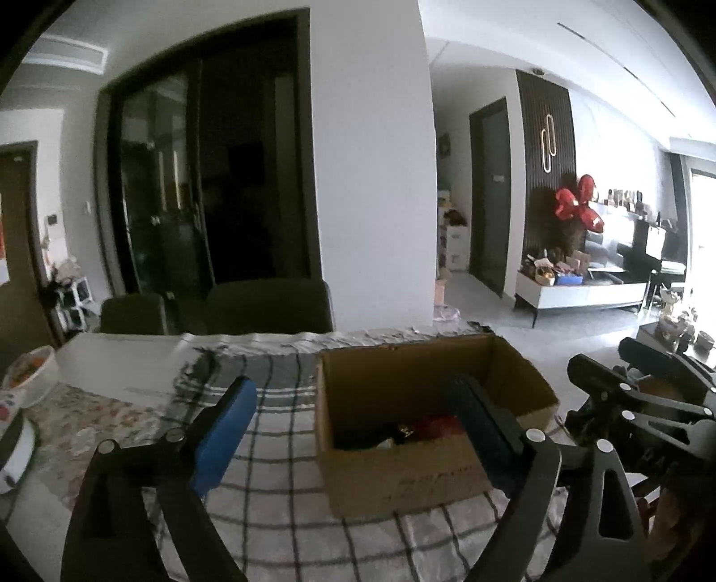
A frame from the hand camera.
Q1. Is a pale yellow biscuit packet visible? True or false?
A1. False.

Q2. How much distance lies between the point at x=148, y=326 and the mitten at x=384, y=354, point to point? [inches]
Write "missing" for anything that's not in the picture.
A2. missing

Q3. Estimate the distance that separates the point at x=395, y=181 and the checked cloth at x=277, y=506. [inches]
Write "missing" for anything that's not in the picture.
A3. Close to 50.8in.

